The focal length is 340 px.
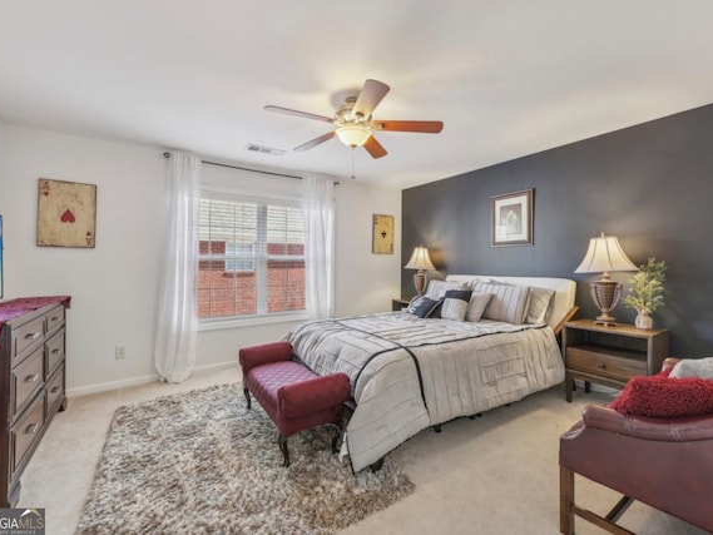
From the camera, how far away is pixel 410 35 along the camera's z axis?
174 centimetres

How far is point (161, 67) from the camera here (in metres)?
2.09

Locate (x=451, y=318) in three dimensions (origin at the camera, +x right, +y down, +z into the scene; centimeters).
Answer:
(98, 53, 342)

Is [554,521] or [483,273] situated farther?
[483,273]

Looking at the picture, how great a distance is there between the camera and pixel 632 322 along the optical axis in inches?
114

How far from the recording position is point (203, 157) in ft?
12.4

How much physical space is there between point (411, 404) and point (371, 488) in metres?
0.53

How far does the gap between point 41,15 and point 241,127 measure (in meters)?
1.40

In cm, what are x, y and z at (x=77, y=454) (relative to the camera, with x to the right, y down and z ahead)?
(-179, 120, 221)

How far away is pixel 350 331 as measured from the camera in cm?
282

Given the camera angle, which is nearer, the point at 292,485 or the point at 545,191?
the point at 292,485

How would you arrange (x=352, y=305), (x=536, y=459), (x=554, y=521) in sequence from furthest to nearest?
(x=352, y=305), (x=536, y=459), (x=554, y=521)

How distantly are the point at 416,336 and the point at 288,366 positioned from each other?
1030 millimetres

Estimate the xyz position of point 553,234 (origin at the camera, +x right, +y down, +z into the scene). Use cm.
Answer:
(207, -34, 347)

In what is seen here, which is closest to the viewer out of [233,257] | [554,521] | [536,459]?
[554,521]

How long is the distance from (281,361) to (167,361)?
151 centimetres

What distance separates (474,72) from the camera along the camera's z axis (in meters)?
2.07

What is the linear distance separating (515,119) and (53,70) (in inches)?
129

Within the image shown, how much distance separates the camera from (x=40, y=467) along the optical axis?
6.78 ft

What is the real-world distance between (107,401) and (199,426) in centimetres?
115

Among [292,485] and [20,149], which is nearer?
[292,485]

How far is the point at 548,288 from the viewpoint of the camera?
10.9ft

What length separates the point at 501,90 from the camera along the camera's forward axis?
2.28 metres
